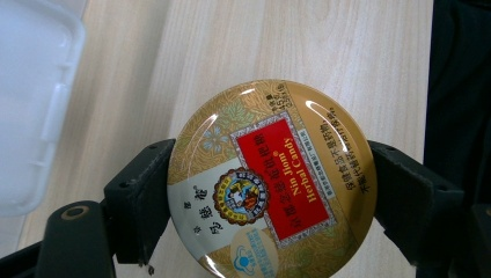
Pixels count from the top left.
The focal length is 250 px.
Is the round emblem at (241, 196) narrow enough to fit between gripper fingers that open to 40 millimeters? Return JSON.
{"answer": true}
Work out the camera-relative left/right, up/down and forward/back move that takes the round candy tin at (271, 188) to the spot where the round emblem at (241, 196) is. Measure in mm. Use signs: + is right and up and forward. Return JSON.
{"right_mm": -9, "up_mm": -2, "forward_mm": 0}
